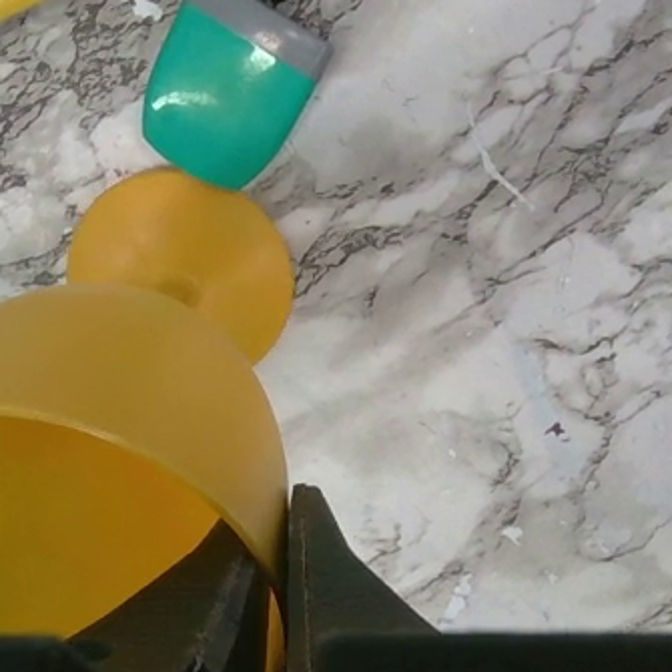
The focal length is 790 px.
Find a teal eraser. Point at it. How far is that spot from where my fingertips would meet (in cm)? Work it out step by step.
Where the fingertips would meet: at (283, 502), depth ≈ 14.9 cm
Teal eraser: at (239, 71), depth ≈ 21.9 cm
Ahead = object depth - fingertip depth = 21.9 - 14.9 = 7.0 cm
Right of the fingertips ≈ -1.6 cm
Down from the fingertips ≈ -11.2 cm
Straight-line distance = √(ahead² + right² + down²) = √(7.0² + (-1.6)² + (-11.2)²) = 13.3 cm
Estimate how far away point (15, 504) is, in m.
0.165
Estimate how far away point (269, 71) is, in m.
0.219
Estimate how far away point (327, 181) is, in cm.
25.3
